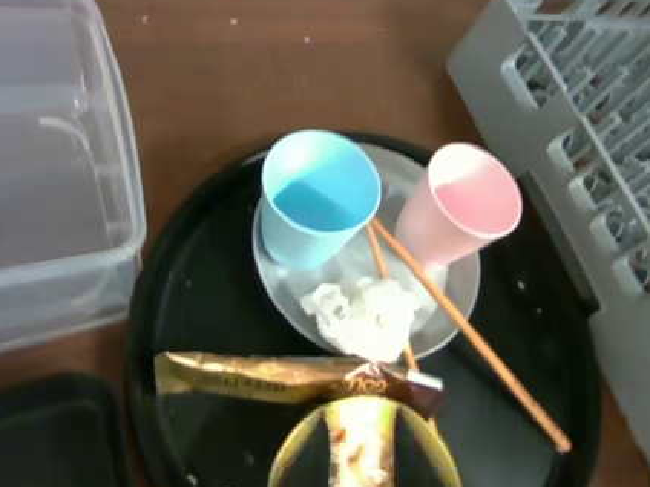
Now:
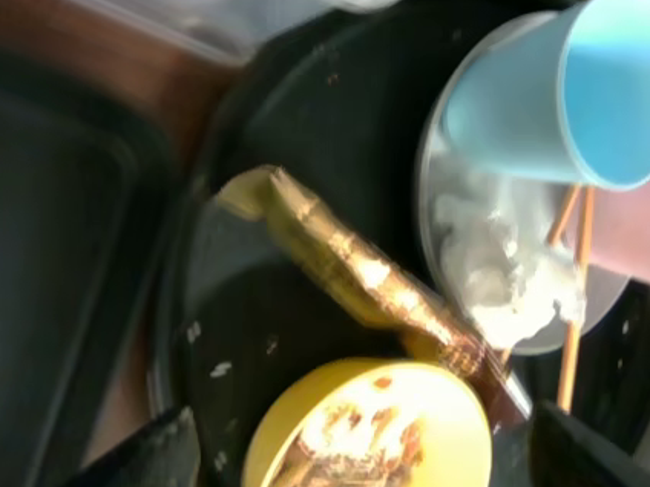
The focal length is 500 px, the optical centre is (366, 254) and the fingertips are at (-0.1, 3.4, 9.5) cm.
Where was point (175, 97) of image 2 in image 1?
[105, 355]
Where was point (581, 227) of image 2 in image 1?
[398, 252]
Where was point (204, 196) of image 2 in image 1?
[148, 397]
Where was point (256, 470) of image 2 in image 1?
out of view
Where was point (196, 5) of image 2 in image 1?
[89, 302]
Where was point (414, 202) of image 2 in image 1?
[284, 314]
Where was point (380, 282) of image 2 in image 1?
[273, 372]
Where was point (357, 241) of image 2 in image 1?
[238, 361]
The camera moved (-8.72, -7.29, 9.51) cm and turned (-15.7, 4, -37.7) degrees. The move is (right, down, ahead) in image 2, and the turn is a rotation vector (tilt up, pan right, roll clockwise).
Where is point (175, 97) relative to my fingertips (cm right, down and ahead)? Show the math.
Match in image 1: (105, 355)
Lens distortion: small
Without the rotation = (105, 355) rotated by (15.7, -4, 37.7) degrees = (90, 22)
Shift in x = 90 − 175 = -85 px
Pixels from centre = 90 − 366 = -276 px
Depth = (focal length × move right − pixels from centre × move ahead) ÷ shift = (500 × (-8.72) − (-276) × 9.51) ÷ (-85) = (-4360 − (-2624.76)) ÷ (-85) = -1735.24 ÷ (-85) = 20.4 cm
Right of the camera = (x − centre x) × depth ÷ focal length = (175 − 366) × 20.4 ÷ 500 = -7.8 cm
Down from the camera = (y − centre y) × depth ÷ focal length = (97 − 254) × 20.4 ÷ 500 = -6.4 cm
From the fingertips = (right, down, depth) − fingertips = (-7.8, -6.4, 20.4) − (-0.1, 3.4, 9.5) = (-7.7, -9.8, 10.9) cm
If I closed now, would that point be between the fingertips? no
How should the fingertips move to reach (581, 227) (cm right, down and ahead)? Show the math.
Match in image 1: (398, 252)
Lens distortion: small
Without the rotation = (398, 252) rotated by (15.7, -4, 37.7) degrees = (405, 131)
Shift in x = 405 − 581 = -176 px
Pixels from centre = 405 − 366 = 39 px
Depth = (focal length × move right − pixels from centre × move ahead) ÷ shift = (500 × (-8.72) − 39 × 9.51) ÷ (-176) = (-4360 − 370.89) ÷ (-176) = -4730.89 ÷ (-176) = 26.9 cm
Right of the camera = (x − centre x) × depth ÷ focal length = (581 − 366) × 26.9 ÷ 500 = 11.6 cm
Down from the camera = (y − centre y) × depth ÷ focal length = (227 − 254) × 26.9 ÷ 500 = -1.5 cm
From the fingertips = (right, down, depth) − fingertips = (11.6, -1.5, 26.9) − (-0.1, 3.4, 9.5) = (11.7, -4.9, 17.4) cm
If I closed now, would that point be between the fingertips? no
